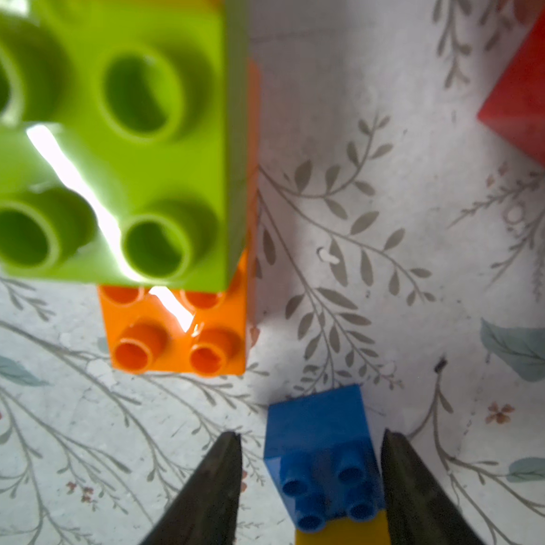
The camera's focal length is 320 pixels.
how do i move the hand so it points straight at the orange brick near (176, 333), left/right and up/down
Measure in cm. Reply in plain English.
Needs 3.1 cm to the left and 4.6 cm up to point at the orange brick near (176, 333).
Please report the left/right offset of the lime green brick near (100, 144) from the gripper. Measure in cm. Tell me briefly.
From here, 2.5 cm to the left.
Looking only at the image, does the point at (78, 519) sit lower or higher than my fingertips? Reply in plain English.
In the image, the point at (78, 519) appears lower than the fingertips.
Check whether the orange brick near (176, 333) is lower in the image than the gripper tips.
No.
